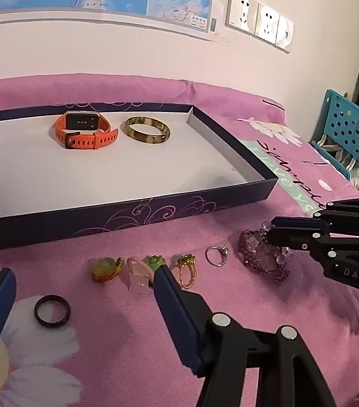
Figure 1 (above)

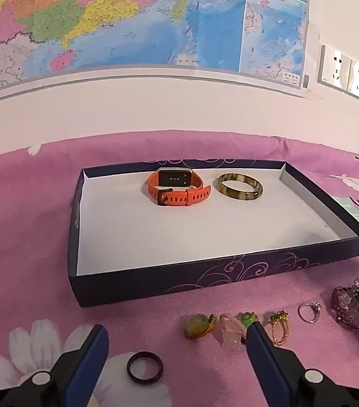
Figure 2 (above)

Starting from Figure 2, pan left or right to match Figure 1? right
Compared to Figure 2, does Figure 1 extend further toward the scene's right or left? right
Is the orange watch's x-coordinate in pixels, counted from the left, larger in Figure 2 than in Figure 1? yes
